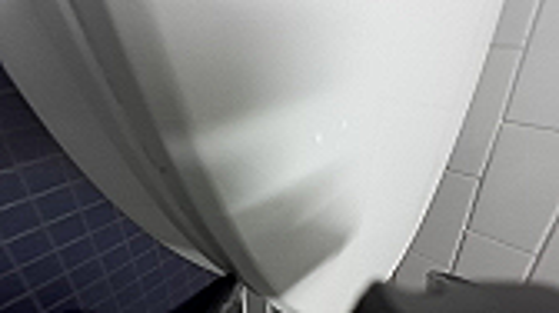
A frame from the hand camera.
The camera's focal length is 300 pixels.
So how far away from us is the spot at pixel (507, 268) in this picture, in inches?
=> 15.6 inches
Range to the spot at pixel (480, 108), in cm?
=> 35.7 centimetres
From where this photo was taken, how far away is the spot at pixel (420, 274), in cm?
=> 49.1 centimetres
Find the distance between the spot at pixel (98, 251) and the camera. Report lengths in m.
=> 0.550 metres
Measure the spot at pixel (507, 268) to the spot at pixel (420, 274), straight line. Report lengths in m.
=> 0.125 metres
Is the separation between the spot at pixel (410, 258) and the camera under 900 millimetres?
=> yes
